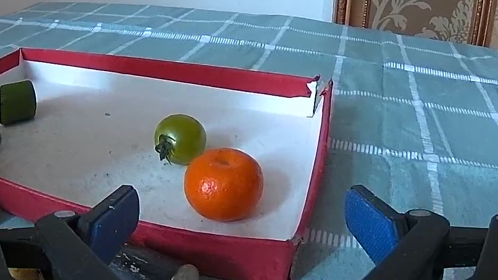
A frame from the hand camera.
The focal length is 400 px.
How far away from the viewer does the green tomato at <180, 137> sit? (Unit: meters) 0.252 meters.
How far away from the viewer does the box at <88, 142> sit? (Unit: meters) 0.281 meters.
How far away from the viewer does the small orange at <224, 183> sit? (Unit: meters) 0.204 meters.
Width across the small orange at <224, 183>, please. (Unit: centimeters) 4.3 centimeters.
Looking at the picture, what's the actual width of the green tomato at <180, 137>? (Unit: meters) 0.033 meters.
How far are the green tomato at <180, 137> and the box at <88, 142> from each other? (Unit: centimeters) 8.2 centimeters.
